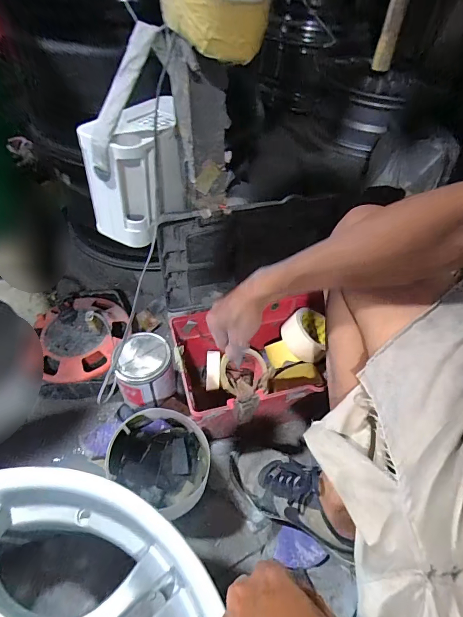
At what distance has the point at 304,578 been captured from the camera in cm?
52.5

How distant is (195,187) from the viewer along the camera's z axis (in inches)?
20.17

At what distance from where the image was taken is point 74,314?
0.704 metres

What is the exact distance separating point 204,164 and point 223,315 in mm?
214

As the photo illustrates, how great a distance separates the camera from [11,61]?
2.162ft

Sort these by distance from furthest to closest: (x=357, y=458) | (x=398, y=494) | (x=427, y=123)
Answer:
1. (x=427, y=123)
2. (x=357, y=458)
3. (x=398, y=494)

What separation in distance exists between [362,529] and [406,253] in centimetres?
29.8

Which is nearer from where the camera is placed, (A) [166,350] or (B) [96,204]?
(B) [96,204]

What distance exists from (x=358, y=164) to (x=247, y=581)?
3.760 feet

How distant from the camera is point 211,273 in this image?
0.612 metres

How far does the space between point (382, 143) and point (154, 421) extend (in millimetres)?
967

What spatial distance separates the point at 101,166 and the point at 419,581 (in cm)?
55.2

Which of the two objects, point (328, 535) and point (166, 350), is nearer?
point (328, 535)

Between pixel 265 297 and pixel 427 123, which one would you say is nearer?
pixel 265 297

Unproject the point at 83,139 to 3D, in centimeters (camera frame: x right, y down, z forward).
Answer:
(-19.1, -21.7, 45.5)

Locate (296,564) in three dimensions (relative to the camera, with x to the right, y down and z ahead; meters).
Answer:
(0.099, 0.387, 0.534)

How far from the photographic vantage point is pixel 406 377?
1.244 ft

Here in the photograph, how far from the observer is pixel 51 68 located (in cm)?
62.5

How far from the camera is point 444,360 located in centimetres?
36.5

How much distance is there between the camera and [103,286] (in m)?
0.882

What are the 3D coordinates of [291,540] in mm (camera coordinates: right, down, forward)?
(95, 367, 557)

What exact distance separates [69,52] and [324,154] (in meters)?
0.748

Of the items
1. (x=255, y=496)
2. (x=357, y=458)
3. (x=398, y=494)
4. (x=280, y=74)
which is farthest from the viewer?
(x=280, y=74)
